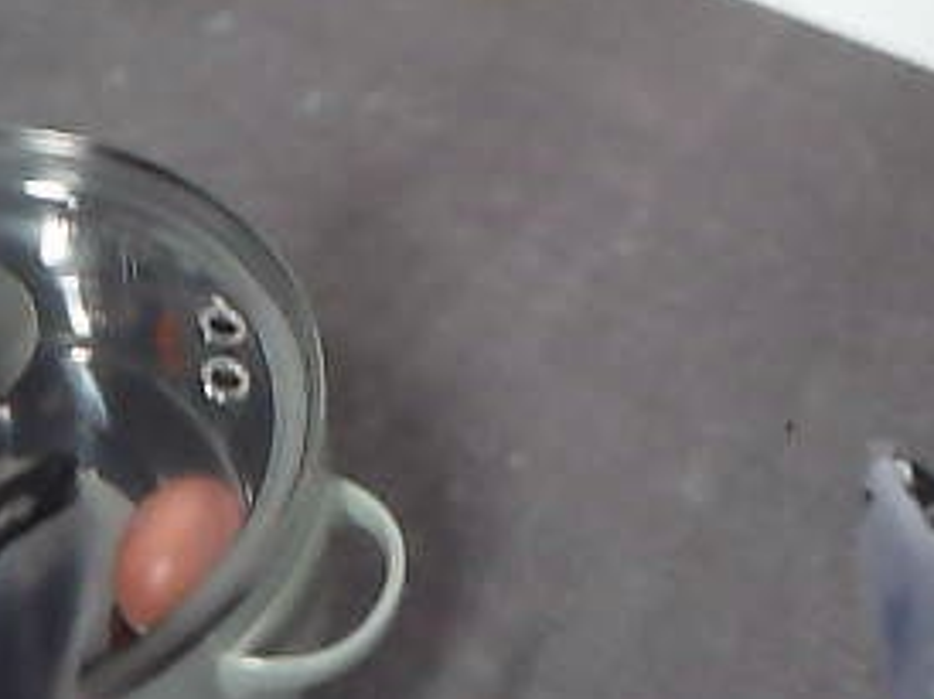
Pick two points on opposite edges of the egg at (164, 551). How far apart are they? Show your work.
Real span ≈ 5.2 cm
Edge pixels: (119, 608), (219, 483)
Span in pixels = sqrt((219 - 119)^2 + (608 - 483)^2) = 160 px
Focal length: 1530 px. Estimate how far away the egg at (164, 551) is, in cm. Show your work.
Distance from the camera = focal length * real span / span in pixels = 1530 * 5.2 / 160 = 49.7 cm
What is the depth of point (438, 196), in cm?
76.3
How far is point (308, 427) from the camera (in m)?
0.488
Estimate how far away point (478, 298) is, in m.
0.718
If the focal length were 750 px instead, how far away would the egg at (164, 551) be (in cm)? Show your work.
Distance from the camera = focal length * real span / span in pixels = 750 * 5.2 / 160 = 24.4 cm
